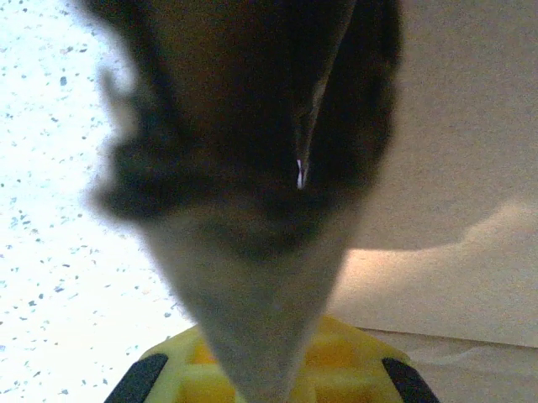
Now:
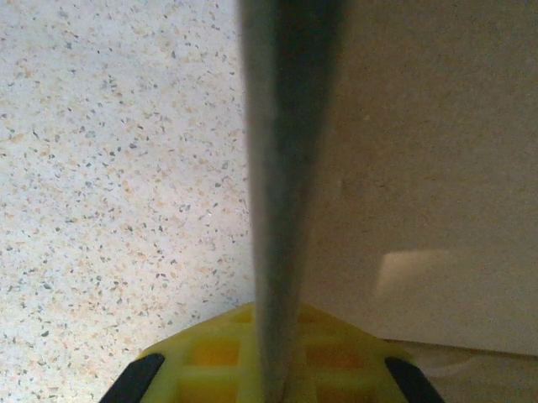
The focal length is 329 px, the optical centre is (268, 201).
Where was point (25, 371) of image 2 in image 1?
out of view
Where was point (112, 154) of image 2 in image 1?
[32, 303]
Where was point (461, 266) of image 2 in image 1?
[423, 357]
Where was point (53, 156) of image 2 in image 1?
out of view
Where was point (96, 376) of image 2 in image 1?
out of view
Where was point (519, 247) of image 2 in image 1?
[466, 327]
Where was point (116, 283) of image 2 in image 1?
out of view
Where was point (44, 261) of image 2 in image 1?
out of view
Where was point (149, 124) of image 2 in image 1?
[76, 260]
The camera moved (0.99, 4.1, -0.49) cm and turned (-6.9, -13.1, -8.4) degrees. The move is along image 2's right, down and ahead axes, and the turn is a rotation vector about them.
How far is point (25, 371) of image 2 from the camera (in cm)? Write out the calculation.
Same point in image 1: out of view, so can't triangulate
Estimated depth: about 17.8 cm
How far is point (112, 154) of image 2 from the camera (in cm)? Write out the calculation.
Same point in image 1: (32, 303)
Lens distortion: small
Corrected for the turn = (32, 303) rotated by (6.9, 13.1, 8.4) degrees = (127, 226)
Shift in y = 226 - 154 = 72 px
Pixels from centre = 226 - 201 = 25 px
Depth = (focal length * move down - pixels from centre * move ahead) / shift = (329 * 4.1 - 25 * (-0.49)) / 72 = (1348.9 - (-12.25)) / 72 = 1361.15 / 72 = 18.9 cm
